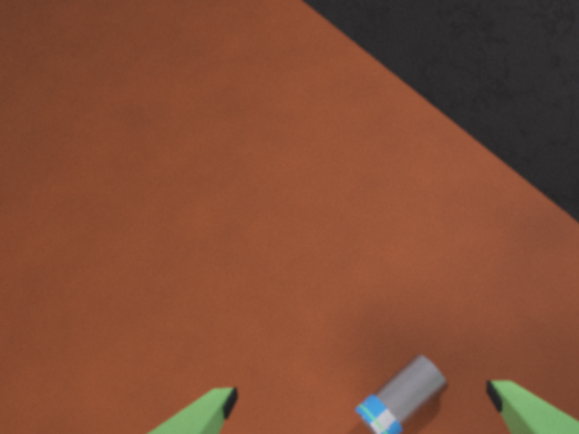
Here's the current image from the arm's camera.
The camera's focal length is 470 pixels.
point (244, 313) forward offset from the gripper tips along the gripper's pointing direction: 0.239 m
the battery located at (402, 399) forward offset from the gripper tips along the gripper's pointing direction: 0.142 m
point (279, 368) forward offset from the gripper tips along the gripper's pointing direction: 0.200 m
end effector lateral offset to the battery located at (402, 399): 0.030 m right
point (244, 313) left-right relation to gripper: Left
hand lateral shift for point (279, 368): 0.063 m left
